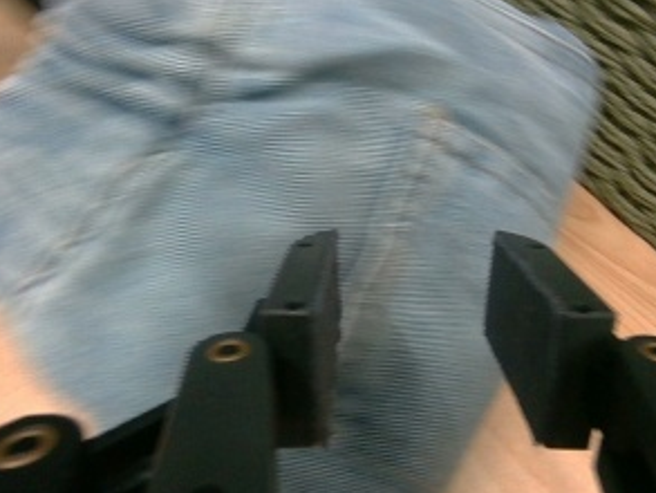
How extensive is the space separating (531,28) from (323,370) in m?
0.176

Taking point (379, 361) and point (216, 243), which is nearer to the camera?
point (379, 361)

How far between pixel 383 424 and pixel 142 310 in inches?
3.36

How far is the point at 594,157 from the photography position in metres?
0.211

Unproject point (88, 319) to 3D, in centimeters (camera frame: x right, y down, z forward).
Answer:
(-7.8, 2.4, 16.5)

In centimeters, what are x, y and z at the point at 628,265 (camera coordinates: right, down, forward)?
(13.2, 0.8, 20.4)

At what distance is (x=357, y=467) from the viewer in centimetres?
13.0

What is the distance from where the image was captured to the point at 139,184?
6.98 inches

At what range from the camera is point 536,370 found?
0.076m

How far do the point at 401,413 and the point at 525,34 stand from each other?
0.152m

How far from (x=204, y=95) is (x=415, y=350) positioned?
11.8cm

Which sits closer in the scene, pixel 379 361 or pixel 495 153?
pixel 379 361

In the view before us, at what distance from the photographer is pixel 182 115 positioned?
0.603ft

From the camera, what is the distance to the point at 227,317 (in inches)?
6.15

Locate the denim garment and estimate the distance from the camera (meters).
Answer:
(231,184), 0.173 meters

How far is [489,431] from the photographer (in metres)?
0.164

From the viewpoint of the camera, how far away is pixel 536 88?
181mm

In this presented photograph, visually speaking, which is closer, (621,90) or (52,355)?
(52,355)
